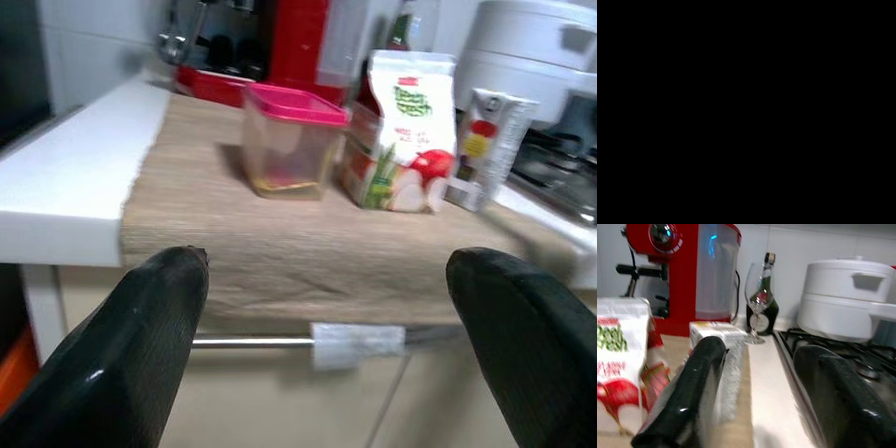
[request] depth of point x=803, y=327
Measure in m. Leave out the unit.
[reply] 0.45
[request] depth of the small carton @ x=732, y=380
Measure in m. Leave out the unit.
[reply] 0.18
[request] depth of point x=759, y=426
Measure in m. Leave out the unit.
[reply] 0.19
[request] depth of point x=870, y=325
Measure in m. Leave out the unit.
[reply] 0.39
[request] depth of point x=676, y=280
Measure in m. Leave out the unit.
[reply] 0.42
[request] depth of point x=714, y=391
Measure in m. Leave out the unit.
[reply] 0.08
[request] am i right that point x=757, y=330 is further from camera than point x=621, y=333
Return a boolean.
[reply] True
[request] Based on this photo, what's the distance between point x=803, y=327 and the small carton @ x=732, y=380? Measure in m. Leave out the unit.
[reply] 0.32
